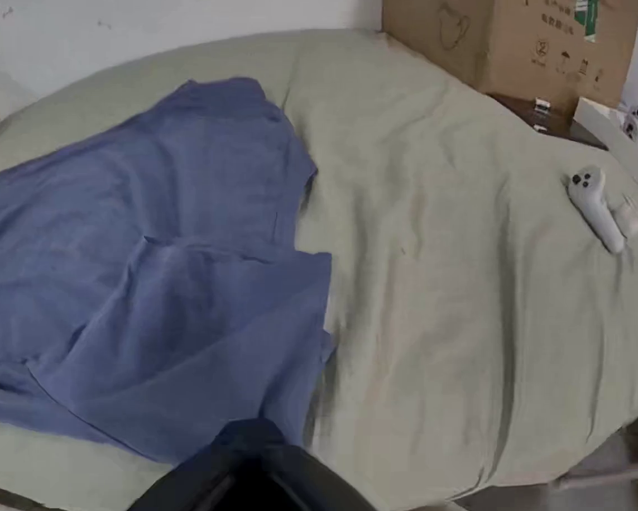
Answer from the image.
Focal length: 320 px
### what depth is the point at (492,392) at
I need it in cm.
Approximately 19.0 centimetres.

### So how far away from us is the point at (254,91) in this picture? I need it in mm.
Around 444 millimetres.

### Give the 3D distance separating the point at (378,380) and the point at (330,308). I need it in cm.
The distance is about 6.2 centimetres.

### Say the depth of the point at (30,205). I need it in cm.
30.2 centimetres, roughly.

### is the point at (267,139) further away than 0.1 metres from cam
Yes

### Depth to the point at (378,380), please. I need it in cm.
Approximately 19.5 centimetres.

